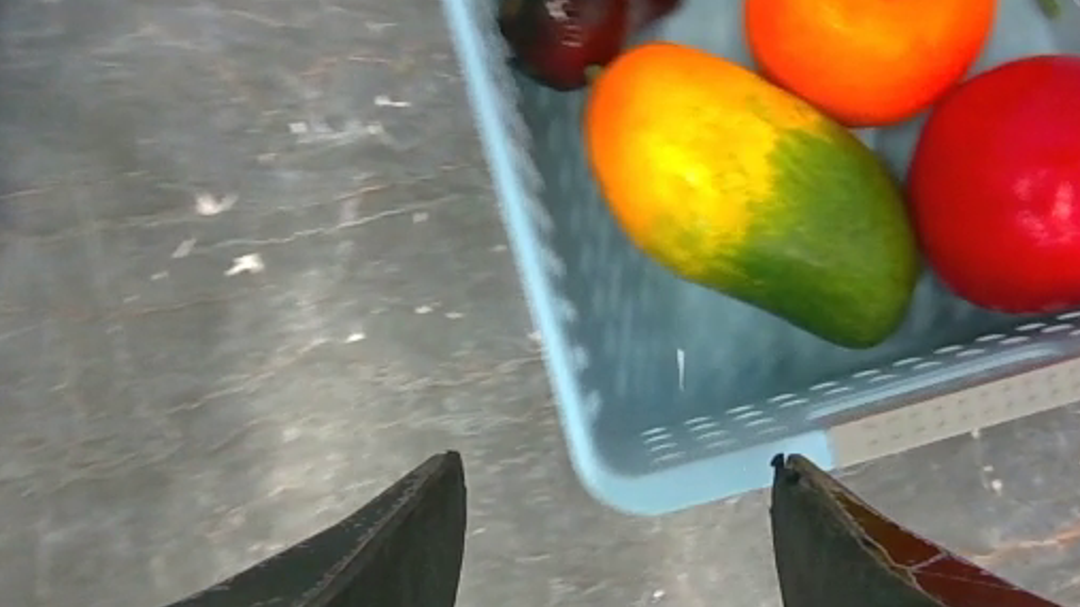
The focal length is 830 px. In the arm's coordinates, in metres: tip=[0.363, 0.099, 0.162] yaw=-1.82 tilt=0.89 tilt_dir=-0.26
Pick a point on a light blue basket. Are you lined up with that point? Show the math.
Light blue basket: at (680, 384)
Going straight down, the gripper lands at: (611, 430)
Error right in the image: about 0.025 m
Error up in the image: about 0.012 m
Image right, in the arm's axes = (cos(yaw), sin(yaw)) = (cos(-1.82), sin(-1.82)) = (-0.247, -0.969)
Image up, in the arm's axes = (-sin(yaw), cos(yaw)) = (0.969, -0.247)
Move = error right * image right + error up * image up = 0.025 * (-0.247, -0.969) + 0.012 * (0.969, -0.247) = (0.005, -0.027) m
New position = tip + move = (0.363, 0.099) + (0.005, -0.027) = (0.368, 0.072) m
Length of the move = sqrt(0.005^2 + (-0.027)^2) = 0.027 m
Lined up (within 0.02 m)? 0.027 >= 0.02, so no
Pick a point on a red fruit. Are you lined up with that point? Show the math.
Red fruit: at (1055, 160)
Going straight down, the gripper lands at: (611, 430)
Error right in the image: about 0.123 m
Error up in the image: about 0.076 m
Image right, in the arm's axes = (cos(yaw), sin(yaw)) = (cos(-1.82), sin(-1.82)) = (-0.247, -0.969)
Image up, in the arm's axes = (-sin(yaw), cos(yaw)) = (0.969, -0.247)
Move = error right * image right + error up * image up = 0.123 * (-0.247, -0.969) + 0.076 * (0.969, -0.247) = (0.043, -0.138) m
New position = tip + move = (0.363, 0.099) + (0.043, -0.138) = (0.406, -0.039) m
Length of the move = sqrt(0.043^2 + (-0.138)^2) = 0.145 m
Lined up (within 0.02 m)? 0.145 >= 0.02, so no
